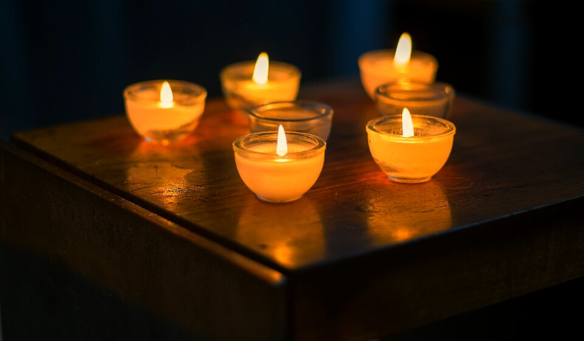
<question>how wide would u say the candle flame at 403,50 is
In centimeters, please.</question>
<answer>1.3 cm</answer>
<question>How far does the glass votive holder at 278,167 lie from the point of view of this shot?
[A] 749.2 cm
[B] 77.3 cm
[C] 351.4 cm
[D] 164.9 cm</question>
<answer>[B] 77.3 cm</answer>
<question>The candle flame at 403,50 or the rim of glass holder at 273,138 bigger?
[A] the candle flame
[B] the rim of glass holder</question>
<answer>[B] the rim of glass holder</answer>
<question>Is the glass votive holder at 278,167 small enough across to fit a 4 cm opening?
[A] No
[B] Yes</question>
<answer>[A] No</answer>
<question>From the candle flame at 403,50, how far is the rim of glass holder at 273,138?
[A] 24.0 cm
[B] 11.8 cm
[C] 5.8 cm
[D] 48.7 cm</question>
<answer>[A] 24.0 cm</answer>
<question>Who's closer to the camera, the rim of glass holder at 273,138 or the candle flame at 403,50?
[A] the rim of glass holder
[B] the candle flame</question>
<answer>[A] the rim of glass holder</answer>
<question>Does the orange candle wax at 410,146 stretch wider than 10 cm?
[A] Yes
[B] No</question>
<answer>[B] No</answer>
